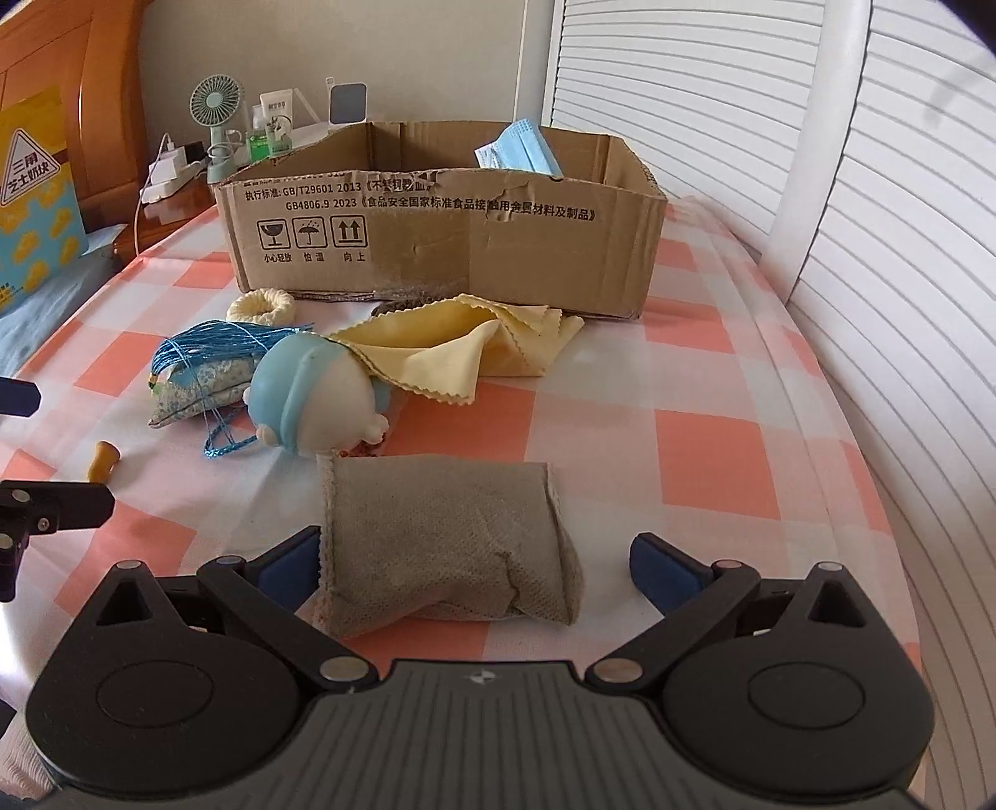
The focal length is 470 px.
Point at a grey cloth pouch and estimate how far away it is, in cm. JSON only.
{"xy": [449, 543], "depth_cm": 13.5}
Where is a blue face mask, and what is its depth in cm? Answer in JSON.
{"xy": [520, 153], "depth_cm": 26.7}
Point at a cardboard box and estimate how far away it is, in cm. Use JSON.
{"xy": [436, 243], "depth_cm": 23.2}
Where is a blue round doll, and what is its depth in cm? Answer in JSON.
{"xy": [318, 393], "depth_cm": 15.2}
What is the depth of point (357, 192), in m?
0.214
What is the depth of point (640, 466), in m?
0.183
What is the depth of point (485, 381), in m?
0.220
